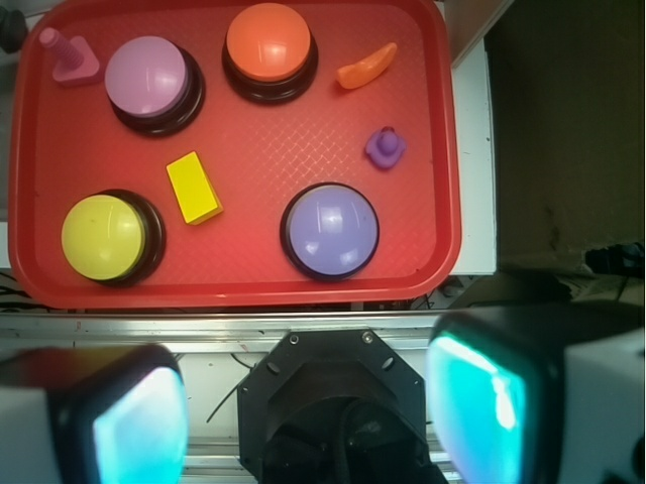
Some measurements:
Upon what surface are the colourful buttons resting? They are resting on a red tray with raised edges.
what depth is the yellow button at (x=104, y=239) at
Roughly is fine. 0.26 meters
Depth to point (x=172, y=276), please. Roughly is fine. 0.29 meters
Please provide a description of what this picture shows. The picture shows a gripper with two glowing blue-green fingertips facing a tray that holds four domed buttons in different colours and several small, brightly coloured objects.
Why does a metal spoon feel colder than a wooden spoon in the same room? Metal conducts heat away from the hand more quickly than wood does.
